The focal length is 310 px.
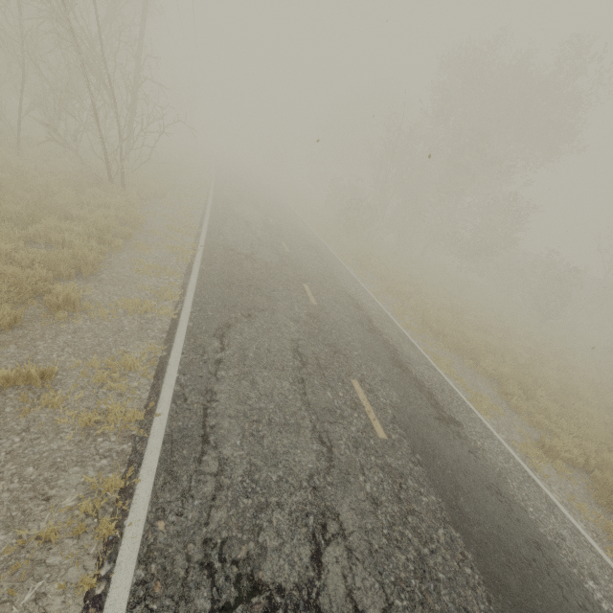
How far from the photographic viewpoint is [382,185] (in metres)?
24.9

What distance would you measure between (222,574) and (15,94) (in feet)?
89.8

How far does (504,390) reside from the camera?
9.59 meters

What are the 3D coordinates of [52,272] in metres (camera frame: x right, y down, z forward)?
(-5.19, -0.69, 6.26)

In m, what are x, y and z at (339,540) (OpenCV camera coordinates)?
(0.39, 2.74, 3.59)

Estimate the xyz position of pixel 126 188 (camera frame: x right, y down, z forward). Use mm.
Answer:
(-7544, -4969, 12875)

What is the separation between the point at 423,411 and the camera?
21.9ft

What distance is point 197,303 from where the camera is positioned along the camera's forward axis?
7234 mm

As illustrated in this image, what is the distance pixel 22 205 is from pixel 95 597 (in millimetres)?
9323

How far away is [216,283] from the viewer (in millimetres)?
8445

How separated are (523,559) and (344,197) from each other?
34.3 meters

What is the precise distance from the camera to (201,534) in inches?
125

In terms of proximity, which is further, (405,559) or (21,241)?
(21,241)

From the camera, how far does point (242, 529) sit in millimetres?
3350

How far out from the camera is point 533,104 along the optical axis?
21.5 meters

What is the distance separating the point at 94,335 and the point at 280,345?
11.3 feet

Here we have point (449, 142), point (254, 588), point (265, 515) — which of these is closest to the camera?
point (254, 588)

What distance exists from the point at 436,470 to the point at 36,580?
17.1 feet

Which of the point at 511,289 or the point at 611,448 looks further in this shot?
the point at 511,289

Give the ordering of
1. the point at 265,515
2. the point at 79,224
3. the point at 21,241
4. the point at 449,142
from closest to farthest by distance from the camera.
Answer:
the point at 265,515 < the point at 21,241 < the point at 79,224 < the point at 449,142

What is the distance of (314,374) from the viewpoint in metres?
6.32

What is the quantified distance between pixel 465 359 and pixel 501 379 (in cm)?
143

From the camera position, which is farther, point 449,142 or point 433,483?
point 449,142
